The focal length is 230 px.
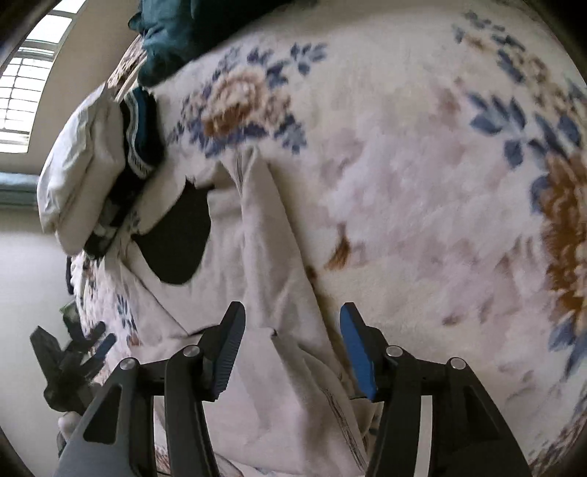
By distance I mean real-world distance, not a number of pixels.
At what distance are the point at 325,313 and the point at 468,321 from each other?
0.355 feet

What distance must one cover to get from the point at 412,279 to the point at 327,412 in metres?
0.11

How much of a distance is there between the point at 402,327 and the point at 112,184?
40.1 cm

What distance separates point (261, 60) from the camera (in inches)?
7.88

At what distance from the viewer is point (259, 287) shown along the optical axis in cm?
16.1

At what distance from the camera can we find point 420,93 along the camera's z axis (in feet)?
0.42

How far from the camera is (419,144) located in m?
0.13

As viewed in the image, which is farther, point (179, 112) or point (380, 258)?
point (179, 112)

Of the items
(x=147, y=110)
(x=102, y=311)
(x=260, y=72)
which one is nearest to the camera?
(x=260, y=72)

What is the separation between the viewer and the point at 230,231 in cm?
21.4

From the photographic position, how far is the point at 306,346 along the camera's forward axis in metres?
0.15

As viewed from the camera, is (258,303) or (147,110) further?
(147,110)

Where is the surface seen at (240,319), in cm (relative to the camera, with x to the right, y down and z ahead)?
(-2.4, 3.6, 11.1)

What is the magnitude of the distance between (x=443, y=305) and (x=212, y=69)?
0.39 meters

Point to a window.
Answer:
(25, 91)

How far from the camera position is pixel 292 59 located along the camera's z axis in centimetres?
18.1

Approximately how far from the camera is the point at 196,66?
26.3 cm

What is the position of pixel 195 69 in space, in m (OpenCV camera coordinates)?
(-0.155, -0.302, 0.264)
